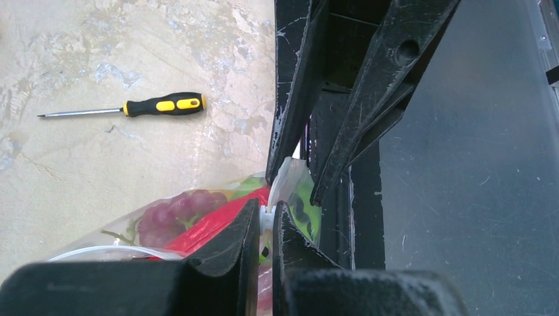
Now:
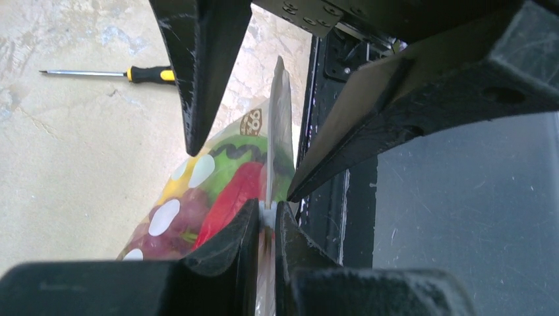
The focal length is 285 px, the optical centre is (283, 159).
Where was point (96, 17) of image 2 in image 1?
[88, 56]
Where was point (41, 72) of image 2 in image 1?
[39, 117]
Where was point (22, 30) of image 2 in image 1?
[18, 77]
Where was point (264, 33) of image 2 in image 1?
[254, 53]
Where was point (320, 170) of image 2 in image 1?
moved
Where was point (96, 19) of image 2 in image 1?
[88, 58]
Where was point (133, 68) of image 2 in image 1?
[129, 103]
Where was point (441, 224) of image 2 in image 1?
[450, 225]
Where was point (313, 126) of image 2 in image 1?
[312, 141]
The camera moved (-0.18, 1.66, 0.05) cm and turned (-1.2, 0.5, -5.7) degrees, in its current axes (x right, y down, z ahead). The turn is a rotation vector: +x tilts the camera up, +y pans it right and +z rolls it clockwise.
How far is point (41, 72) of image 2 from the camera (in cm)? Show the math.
In image 1: (39, 117)
Lens distortion: small
With the camera's turn undone = (39, 117) rotated by (1.2, -0.5, 5.7) degrees = (39, 86)
Disparity in y = 86 - 72 = 14 px
Pixels from centre = 86 - 159 = -73 px
Depth = (focal length * move down - pixels from centre * move ahead) / disparity = (285 * 1.66 - (-73) * 0.05) / 14 = (473.1 - (-3.65)) / 14 = 476.75 / 14 = 34.1 cm
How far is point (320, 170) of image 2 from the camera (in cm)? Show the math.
In image 1: it moved, so can't triangulate
Estimated depth ~ 11.9 cm
